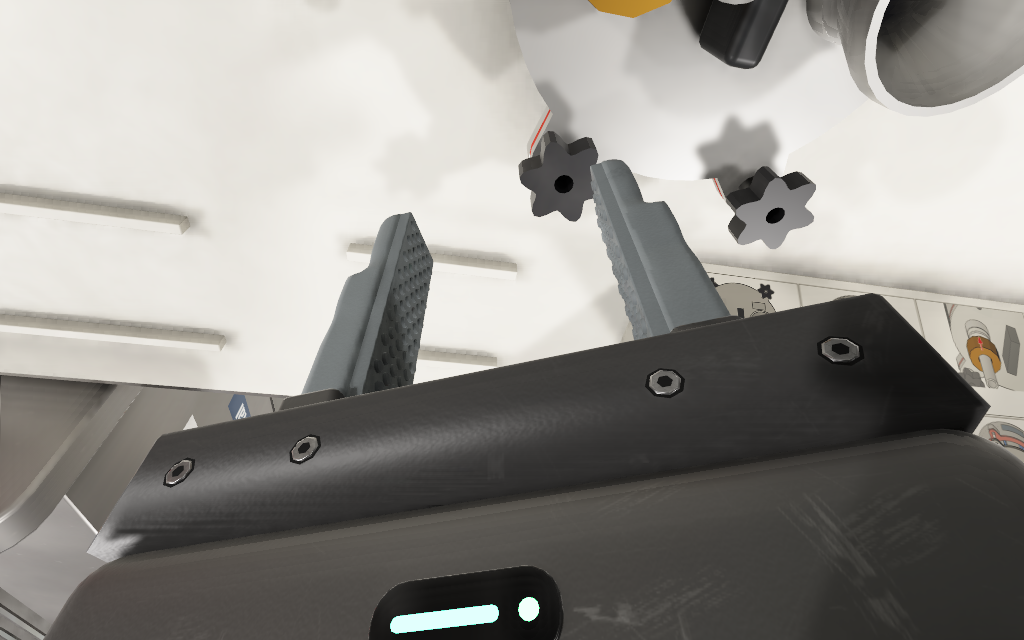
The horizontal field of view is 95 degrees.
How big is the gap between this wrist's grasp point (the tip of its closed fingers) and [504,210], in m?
0.177

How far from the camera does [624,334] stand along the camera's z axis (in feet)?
1.305

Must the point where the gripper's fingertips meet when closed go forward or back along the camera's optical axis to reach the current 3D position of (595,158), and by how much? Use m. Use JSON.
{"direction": "forward", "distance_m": 0.053}

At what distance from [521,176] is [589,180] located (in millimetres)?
30

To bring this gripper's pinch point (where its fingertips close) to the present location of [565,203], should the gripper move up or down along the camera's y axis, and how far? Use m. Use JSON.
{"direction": "up", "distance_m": 0.020}

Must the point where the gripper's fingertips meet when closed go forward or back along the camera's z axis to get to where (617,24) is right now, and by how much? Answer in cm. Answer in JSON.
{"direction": "forward", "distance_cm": 4.2}

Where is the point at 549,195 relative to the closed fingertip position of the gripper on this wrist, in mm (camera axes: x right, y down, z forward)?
(19, -23, 64)

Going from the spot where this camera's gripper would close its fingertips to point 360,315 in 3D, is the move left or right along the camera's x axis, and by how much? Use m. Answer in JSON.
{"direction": "left", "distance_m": 0.034}

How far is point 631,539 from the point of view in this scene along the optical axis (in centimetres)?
4.6

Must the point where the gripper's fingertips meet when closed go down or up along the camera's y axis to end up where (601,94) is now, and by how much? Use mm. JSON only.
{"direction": "up", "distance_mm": 67}

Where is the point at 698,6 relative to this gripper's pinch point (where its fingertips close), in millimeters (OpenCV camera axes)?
(76, -92, 39)

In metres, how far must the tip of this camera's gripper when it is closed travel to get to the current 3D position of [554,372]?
0.093

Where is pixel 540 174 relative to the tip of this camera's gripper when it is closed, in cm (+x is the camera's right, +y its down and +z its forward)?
(1.4, -3.1, 5.7)

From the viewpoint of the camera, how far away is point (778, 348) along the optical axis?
5.9 cm

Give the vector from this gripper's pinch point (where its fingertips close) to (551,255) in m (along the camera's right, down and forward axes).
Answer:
(0.031, -0.015, 0.197)

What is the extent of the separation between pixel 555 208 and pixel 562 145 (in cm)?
2.8

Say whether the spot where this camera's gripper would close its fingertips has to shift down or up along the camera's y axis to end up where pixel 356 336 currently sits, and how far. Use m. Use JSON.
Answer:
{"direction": "down", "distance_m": 0.036}

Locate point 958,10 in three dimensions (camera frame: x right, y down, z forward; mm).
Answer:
(156, -108, 165)

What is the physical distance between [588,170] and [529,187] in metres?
0.027

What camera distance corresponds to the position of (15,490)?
14.42 inches
